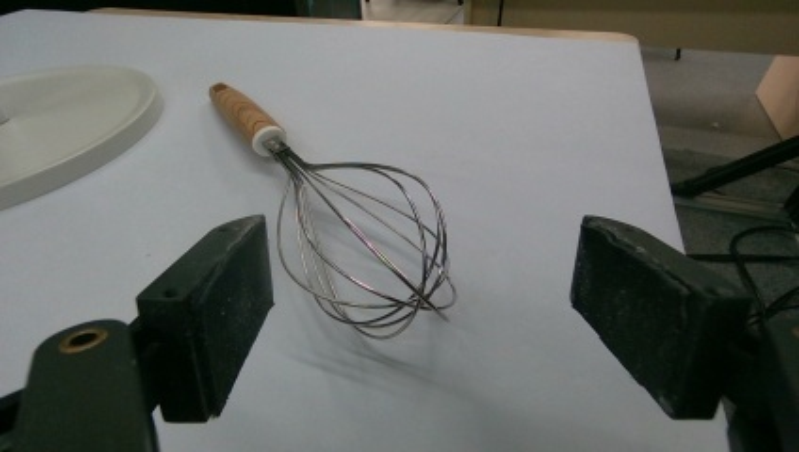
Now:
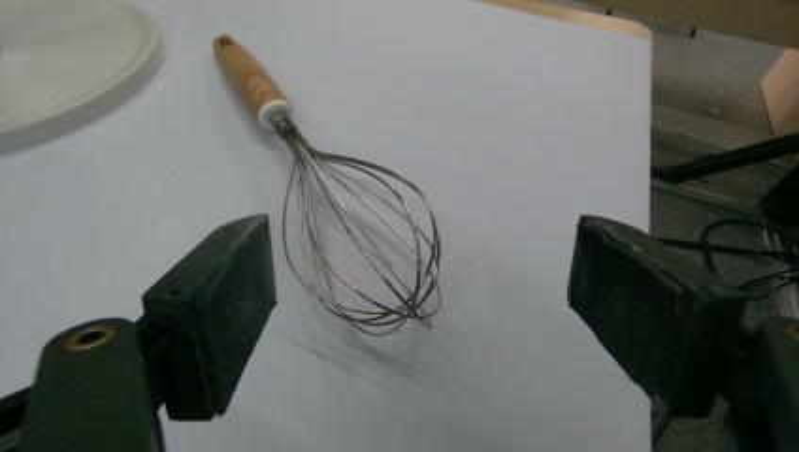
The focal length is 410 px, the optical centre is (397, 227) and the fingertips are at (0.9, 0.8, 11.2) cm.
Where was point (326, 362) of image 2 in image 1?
[335, 376]
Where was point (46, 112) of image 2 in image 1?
[45, 165]
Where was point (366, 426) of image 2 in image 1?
[384, 440]
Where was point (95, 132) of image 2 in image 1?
[93, 181]
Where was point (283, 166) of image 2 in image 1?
[279, 188]
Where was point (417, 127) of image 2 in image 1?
[413, 137]
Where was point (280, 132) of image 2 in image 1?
[274, 155]
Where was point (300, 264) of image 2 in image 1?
[298, 266]
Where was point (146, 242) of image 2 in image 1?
[140, 272]
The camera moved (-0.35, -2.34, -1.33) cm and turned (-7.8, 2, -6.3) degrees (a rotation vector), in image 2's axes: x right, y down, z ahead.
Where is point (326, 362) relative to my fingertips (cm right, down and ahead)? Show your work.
In image 1: (335, 376)
Lens distortion: small
Corrected for the turn = (335, 376) rotated by (7.8, -2, 6.3) degrees = (310, 308)
Parallax in y = 308 - 362 = -54 px
Pixels from centre = 308 - 227 = 81 px
Depth = (focal length × move down - pixels from centre × move ahead) / parallax = (410 × (-2.34) - 81 × (-1.33)) / (-54) = (-959.4 - (-107.73)) / (-54) = -851.67 / (-54) = 15.8 cm
Right of the camera = (x - centre x) × depth / focal length = (326 - 397) × 15.8 / 410 = -2.7 cm
Down from the camera = (y - centre y) × depth / focal length = (362 - 227) × 15.8 / 410 = 5.2 cm
From the fingertips = (right, down, depth) - fingertips = (-2.7, 5.2, 15.8) - (0.9, 0.8, 11.2) = (-3.6, 4.4, 4.6) cm
Between the fingers? no
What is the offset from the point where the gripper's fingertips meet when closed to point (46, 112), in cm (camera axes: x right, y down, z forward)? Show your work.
In image 1: (45, 165)
Lens distortion: small
Corrected for the turn = (45, 165) rotated by (7.8, -2, 6.3) degrees = (18, 61)
Parallax in y = 61 - 112 = -51 px
Pixels from centre = 61 - 227 = -166 px
Depth = (focal length × move down - pixels from centre × move ahead) / parallax = (410 × (-2.34) - (-166) × (-1.33)) / (-51) = (-959.4 - 220.78) / (-51) = -1180.18 / (-51) = 23.1 cm
Right of the camera ≈ -20.0 cm
Down from the camera ≈ -6.6 cm
From the fingertips = (right, down, depth) - fingertips = (-20.0, -6.6, 23.1) - (0.9, 0.8, 11.2) = (-20.9, -7.4, 11.9) cm
Between the fingers? no
